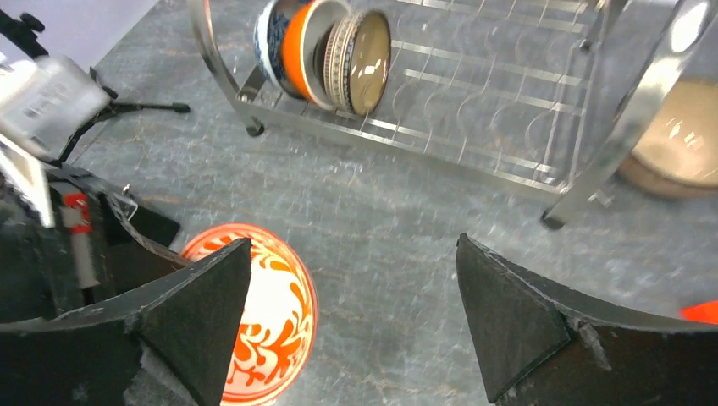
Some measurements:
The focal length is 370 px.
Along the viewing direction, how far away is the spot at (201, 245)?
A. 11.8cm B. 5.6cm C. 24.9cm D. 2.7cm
C.
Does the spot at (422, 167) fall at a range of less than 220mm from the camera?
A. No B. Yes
A.
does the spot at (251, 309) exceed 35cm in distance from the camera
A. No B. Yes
A.
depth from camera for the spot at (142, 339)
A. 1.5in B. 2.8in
B.
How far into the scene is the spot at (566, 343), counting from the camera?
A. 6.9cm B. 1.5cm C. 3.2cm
A.
